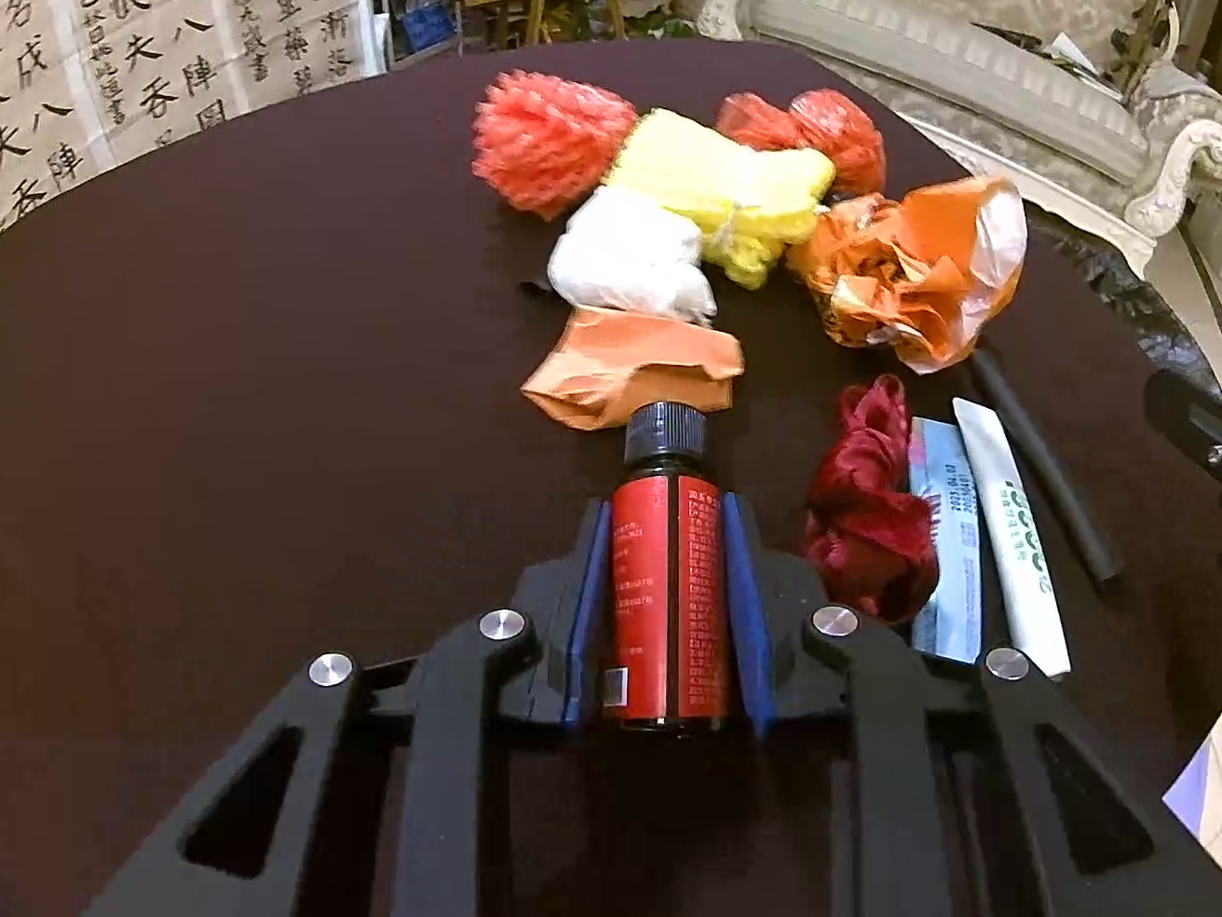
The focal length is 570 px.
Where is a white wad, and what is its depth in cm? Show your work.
Pixel: (631, 256)
Edges: (557, 240), (699, 262)
Apparent size = √((699 - 557)² + (262 - 240)²) = 144 px
Actual size ≈ 4.3 cm
Distance = focal length × actual size / apparent size = 570 × 4.3 / 144 = 17.0 cm
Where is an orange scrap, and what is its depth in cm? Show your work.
Pixel: (636, 368)
Edges: (541, 363), (731, 386)
Apparent size = √((731 - 541)² + (386 - 363)²) = 191 px
Actual size ≈ 5.2 cm
Distance = focal length × actual size / apparent size = 570 × 5.2 / 191 = 15.5 cm
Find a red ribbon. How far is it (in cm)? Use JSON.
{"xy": [869, 513], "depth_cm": 11.8}
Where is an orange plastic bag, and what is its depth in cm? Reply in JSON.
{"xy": [925, 275], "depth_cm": 14.1}
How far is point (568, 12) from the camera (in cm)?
125.2
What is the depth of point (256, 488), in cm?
13.1
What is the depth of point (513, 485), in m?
0.14
